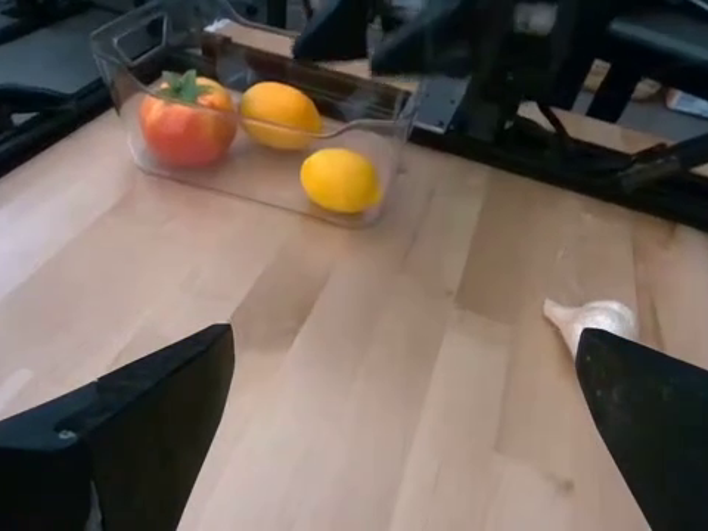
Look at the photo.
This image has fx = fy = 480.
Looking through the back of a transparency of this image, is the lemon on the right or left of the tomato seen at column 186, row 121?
left
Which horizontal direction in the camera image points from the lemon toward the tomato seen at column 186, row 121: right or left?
left
